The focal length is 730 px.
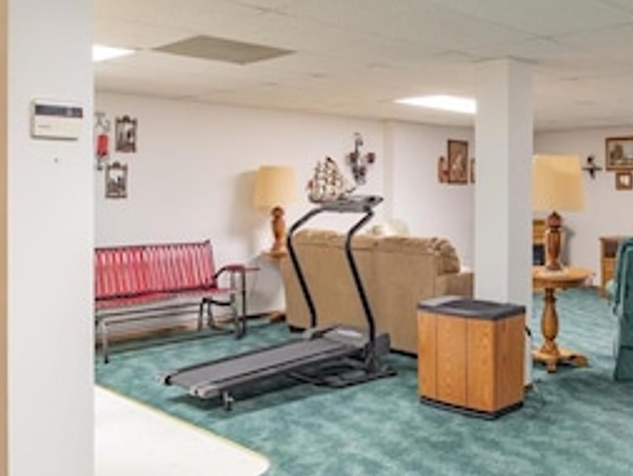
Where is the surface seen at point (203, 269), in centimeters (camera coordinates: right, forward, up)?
(-104, 759, -29)

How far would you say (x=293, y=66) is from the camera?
518cm

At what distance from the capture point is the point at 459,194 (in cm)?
1020

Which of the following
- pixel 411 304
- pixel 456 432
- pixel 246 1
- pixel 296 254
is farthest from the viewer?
pixel 296 254

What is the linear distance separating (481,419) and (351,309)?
2306 mm

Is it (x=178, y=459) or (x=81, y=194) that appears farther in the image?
(x=178, y=459)

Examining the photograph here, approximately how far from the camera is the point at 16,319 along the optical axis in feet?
9.12

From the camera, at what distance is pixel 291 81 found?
19.4 feet

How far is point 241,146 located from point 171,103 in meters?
0.86

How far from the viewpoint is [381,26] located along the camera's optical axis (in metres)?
3.80

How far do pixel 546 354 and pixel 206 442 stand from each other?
262 cm

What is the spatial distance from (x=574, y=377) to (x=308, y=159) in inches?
170

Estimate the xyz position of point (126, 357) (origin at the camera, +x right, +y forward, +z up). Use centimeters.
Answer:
(-147, 642, -94)

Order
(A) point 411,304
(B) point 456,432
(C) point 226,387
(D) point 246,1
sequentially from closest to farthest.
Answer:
(D) point 246,1, (B) point 456,432, (C) point 226,387, (A) point 411,304

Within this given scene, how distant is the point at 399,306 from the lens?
19.6 feet

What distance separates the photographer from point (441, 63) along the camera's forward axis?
4870 mm

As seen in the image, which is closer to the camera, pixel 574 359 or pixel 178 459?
pixel 178 459

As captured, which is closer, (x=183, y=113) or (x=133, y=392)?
(x=133, y=392)

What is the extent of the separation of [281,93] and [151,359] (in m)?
2.51

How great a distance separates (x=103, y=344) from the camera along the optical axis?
20.8 feet

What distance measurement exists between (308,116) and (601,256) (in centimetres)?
436

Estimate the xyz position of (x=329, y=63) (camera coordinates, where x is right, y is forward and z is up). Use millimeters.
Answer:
(110, 5030, 1205)

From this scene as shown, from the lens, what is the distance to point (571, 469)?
11.3ft
